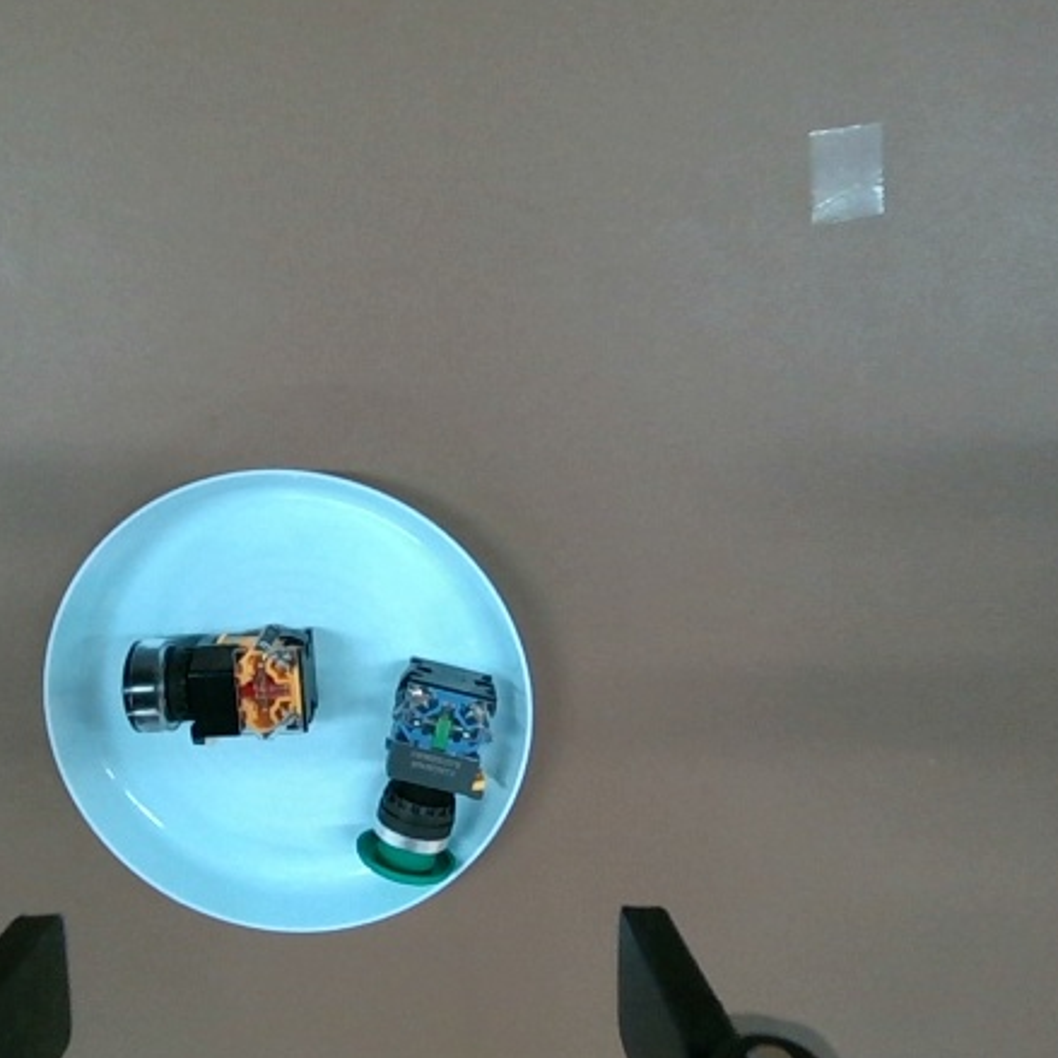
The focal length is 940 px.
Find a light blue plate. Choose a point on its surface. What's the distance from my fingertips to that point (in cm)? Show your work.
Where the fingertips would meet: at (349, 929), depth ≈ 16.4 cm
Light blue plate: at (242, 830), depth ≈ 38.2 cm
Ahead = object depth - fingertip depth = 38.2 - 16.4 = 21.8 cm
Right of the fingertips ≈ -5.8 cm
Down from the fingertips ≈ 4.2 cm
Straight-line distance = √(ahead² + right² + down²) = √(21.8² + (-5.8)² + 4.2²) = 22.9 cm
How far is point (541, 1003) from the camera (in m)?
0.395
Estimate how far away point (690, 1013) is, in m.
0.116
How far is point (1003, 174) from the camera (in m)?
0.312
